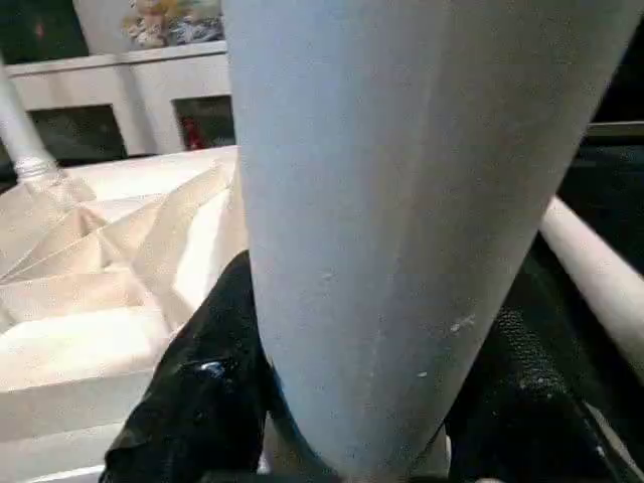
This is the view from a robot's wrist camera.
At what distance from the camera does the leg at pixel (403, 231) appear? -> Approximately 48 mm.
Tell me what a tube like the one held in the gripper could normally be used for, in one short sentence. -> It could be used as a leg or post to hold up a shelf or rack.
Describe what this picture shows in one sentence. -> A black gripper holds a pale tube up close, with a ribbed white panel and more tubes around it and white furniture in the background.
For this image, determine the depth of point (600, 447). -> Approximately 55 mm.
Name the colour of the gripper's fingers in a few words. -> Black
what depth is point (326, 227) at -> Approximately 50 mm.
